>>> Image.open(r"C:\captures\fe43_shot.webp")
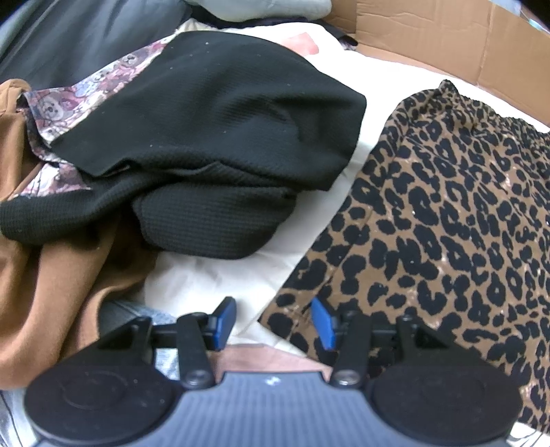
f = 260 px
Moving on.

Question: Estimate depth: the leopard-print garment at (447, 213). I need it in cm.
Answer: 16.8

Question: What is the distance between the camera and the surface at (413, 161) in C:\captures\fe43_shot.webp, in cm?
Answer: 19.1

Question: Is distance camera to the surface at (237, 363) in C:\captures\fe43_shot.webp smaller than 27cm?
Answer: yep

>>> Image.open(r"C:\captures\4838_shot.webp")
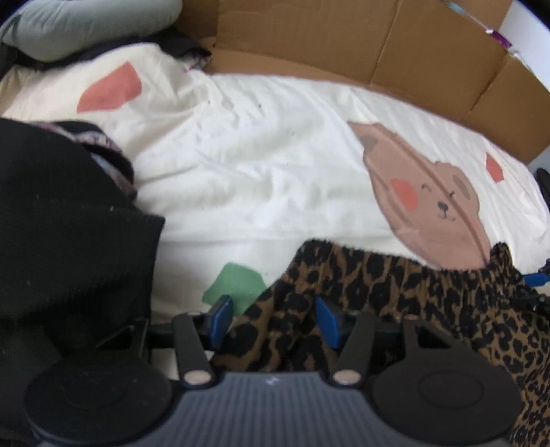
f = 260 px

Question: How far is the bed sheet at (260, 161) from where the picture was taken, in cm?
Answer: 21.0

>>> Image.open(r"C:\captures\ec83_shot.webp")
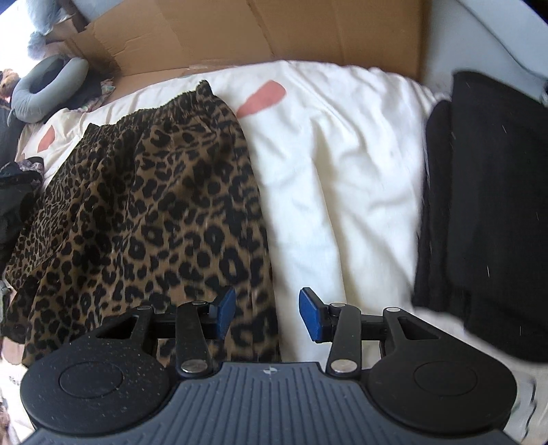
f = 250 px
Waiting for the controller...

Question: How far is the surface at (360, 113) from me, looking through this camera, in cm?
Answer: 26.8

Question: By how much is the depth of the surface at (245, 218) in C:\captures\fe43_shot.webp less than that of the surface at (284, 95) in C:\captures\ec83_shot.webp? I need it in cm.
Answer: 16.7

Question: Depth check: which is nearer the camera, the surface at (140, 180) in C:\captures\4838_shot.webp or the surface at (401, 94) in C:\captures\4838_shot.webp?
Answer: surface at (140, 180) in C:\captures\4838_shot.webp

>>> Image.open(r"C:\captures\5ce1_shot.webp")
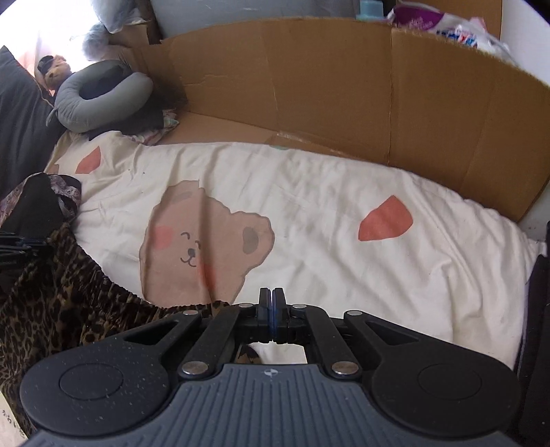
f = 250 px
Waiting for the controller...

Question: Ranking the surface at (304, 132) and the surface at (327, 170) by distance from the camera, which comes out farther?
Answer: surface at (304, 132)

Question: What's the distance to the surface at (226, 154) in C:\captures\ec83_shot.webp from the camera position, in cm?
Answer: 27.0

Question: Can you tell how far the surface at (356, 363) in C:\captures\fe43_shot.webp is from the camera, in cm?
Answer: 6.4

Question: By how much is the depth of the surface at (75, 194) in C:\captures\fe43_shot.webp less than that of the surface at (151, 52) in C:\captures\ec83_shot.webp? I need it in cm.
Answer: 31.6

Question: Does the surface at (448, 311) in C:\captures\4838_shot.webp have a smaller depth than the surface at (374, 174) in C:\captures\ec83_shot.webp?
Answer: yep

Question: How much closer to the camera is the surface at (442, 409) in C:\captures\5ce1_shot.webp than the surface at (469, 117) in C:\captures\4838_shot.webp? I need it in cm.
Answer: 29.9

